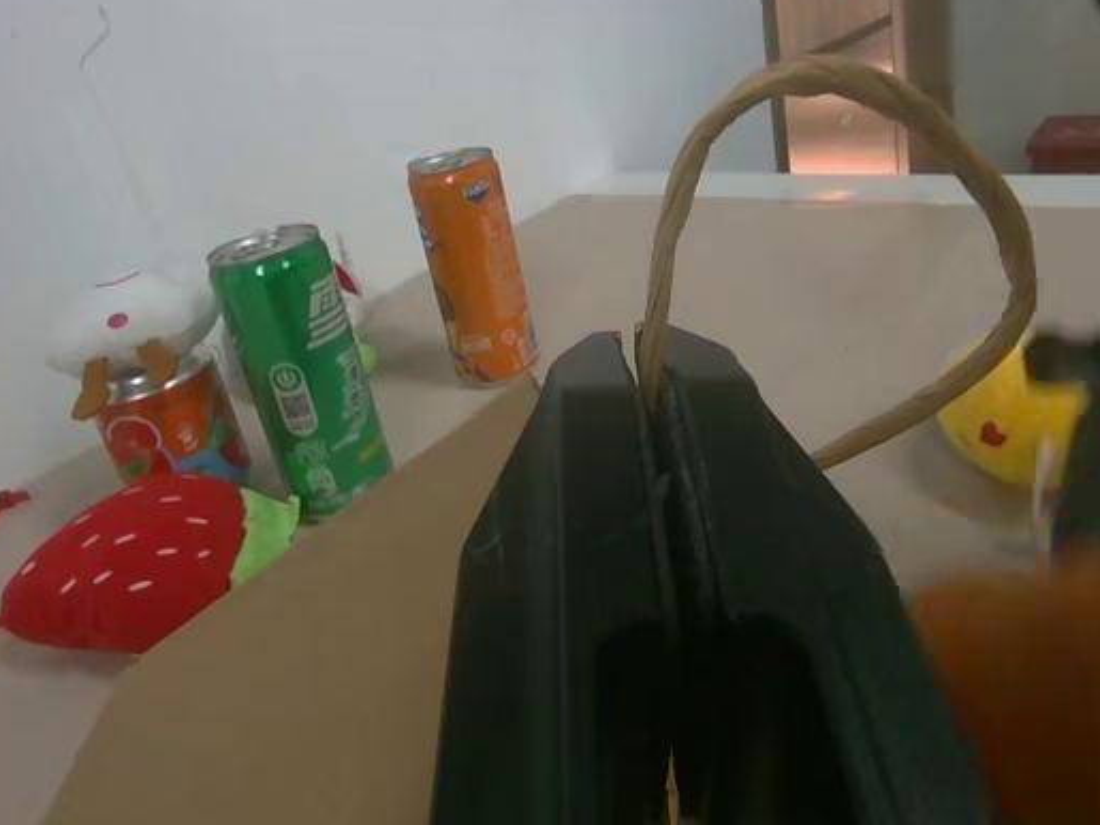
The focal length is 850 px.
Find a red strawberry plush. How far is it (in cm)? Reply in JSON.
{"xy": [169, 541], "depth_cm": 35.3}
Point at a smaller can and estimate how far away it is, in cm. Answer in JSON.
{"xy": [456, 184], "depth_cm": 49.8}
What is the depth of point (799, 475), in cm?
6.7
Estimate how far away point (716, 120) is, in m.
0.09
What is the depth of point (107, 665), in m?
0.35
